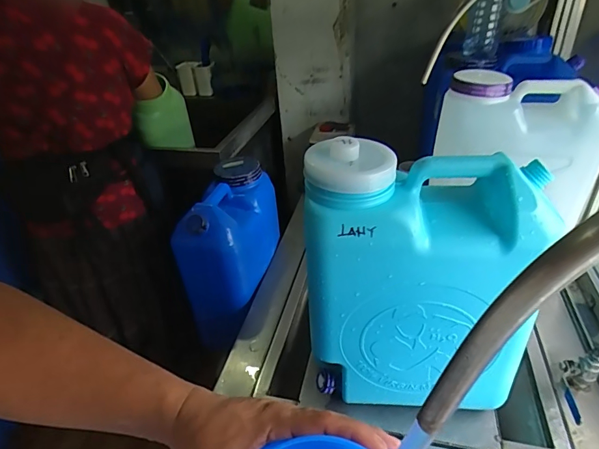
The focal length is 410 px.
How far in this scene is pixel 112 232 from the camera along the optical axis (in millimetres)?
999

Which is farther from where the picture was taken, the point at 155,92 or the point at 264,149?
the point at 264,149

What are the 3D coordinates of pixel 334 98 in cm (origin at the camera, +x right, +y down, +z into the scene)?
(11.5, -41.5, 134.2)

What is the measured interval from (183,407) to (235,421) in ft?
0.138

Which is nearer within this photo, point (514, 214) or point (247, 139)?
point (514, 214)

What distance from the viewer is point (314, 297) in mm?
590

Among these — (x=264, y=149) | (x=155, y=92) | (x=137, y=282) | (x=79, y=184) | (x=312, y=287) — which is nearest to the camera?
(x=312, y=287)

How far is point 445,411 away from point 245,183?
3.006 feet

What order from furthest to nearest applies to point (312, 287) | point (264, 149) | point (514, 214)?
point (264, 149) > point (312, 287) > point (514, 214)

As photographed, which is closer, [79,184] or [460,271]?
[460,271]

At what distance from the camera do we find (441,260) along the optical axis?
50.4 centimetres

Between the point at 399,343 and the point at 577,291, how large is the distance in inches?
21.53

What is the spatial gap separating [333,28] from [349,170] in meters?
0.796

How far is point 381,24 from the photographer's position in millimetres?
1364

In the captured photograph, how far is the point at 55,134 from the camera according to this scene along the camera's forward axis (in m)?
0.944

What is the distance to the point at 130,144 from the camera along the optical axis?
995 millimetres

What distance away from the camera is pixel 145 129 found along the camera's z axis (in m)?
1.157

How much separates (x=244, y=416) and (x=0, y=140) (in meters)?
1.007

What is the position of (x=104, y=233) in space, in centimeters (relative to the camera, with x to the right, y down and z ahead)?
(-47.2, 2.3, 98.4)

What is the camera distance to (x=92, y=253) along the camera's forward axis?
0.983 meters

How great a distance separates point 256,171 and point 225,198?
0.107 metres

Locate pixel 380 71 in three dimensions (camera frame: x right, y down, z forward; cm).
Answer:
(30.3, -57.4, 152.3)

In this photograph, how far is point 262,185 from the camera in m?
1.036
